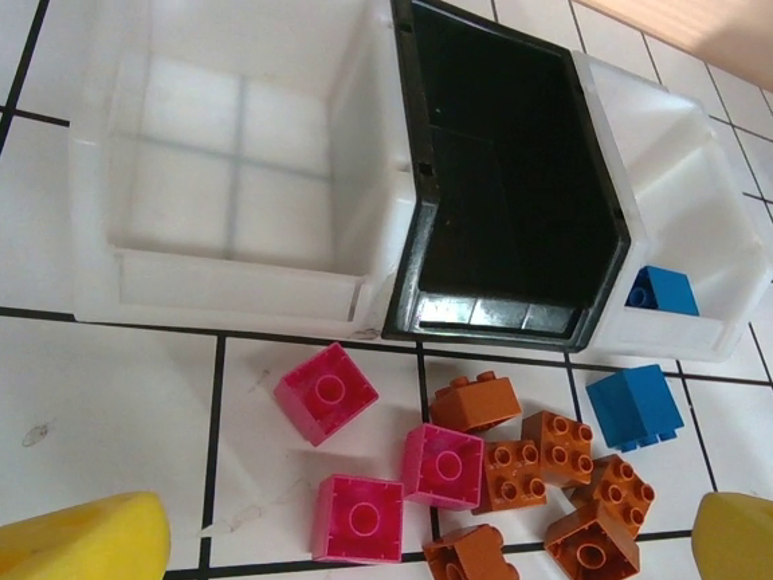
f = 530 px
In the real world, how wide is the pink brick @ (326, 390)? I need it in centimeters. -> 3.6 centimeters
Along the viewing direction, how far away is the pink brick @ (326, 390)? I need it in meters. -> 0.231 meters
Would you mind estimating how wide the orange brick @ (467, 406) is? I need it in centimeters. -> 2.5 centimeters
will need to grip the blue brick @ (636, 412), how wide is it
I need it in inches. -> 1.7 inches
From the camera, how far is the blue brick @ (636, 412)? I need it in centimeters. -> 29.1 centimeters
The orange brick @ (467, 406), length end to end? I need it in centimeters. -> 4.2 centimeters
